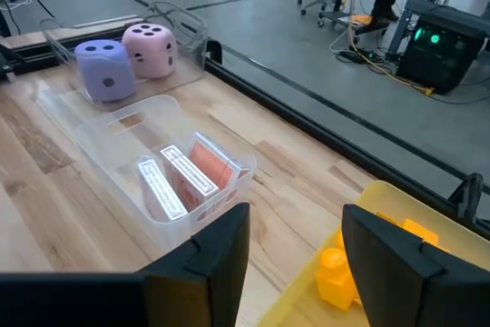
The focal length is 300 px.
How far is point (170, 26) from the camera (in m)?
0.624
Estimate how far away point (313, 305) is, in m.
0.316
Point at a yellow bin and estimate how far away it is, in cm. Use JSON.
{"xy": [300, 310], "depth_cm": 31.1}
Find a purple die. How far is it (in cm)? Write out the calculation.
Location: (107, 74)
Edges: (98, 40), (113, 100)
Apparent size = sqrt((113 - 98)^2 + (100 - 40)^2) = 62 px
Physical size ≈ 10.4 cm
Depth = focal length * physical size / apparent size = 300 * 10.4 / 62 = 50.3 cm
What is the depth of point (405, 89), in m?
2.573
